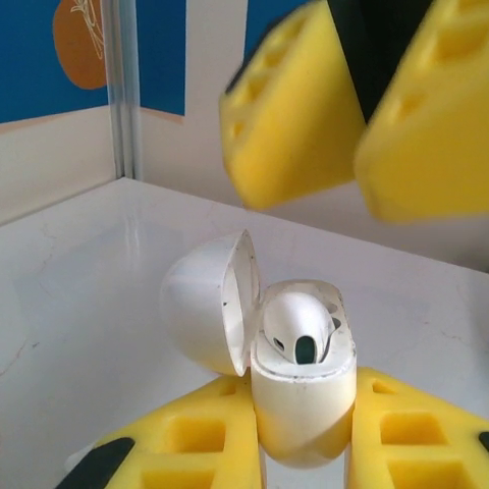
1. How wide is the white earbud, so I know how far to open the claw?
1.3 centimetres.
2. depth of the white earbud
7.1 centimetres.
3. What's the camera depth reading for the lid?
7.0 centimetres.
